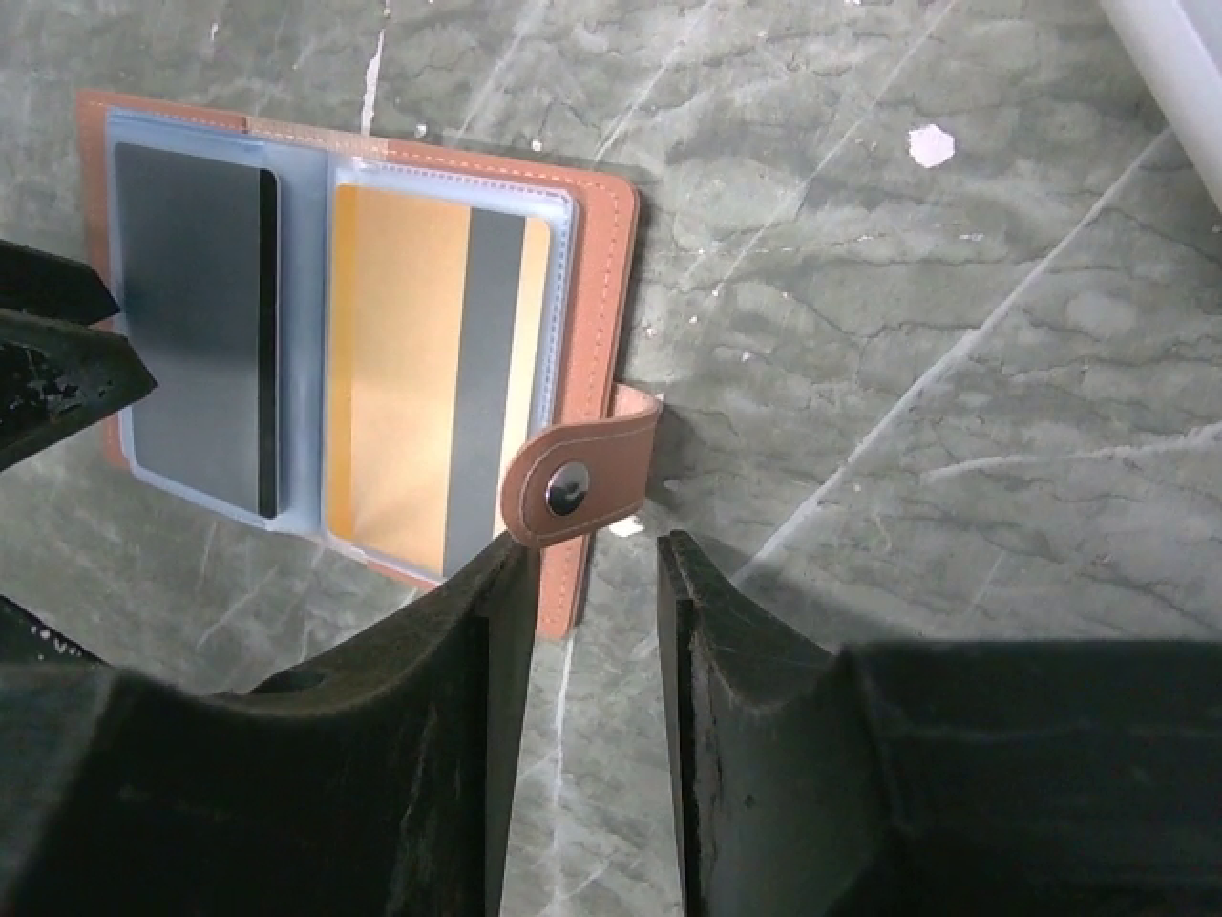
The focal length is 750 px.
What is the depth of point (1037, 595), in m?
0.14
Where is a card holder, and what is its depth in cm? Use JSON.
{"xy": [401, 354], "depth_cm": 16.7}
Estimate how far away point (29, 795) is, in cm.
3.0
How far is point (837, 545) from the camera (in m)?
0.15
